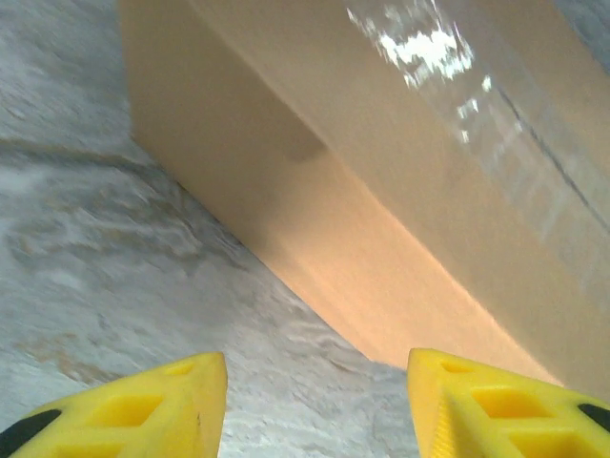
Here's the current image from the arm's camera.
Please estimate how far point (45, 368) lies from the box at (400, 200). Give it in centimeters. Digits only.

21.1

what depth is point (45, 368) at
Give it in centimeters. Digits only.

20.1

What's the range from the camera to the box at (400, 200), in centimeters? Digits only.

11.1

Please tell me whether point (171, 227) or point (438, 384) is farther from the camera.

point (171, 227)

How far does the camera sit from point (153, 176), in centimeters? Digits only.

24.2

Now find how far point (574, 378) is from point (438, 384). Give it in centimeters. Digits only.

9.0

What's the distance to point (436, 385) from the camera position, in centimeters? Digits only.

7.2

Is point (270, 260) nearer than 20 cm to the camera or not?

no

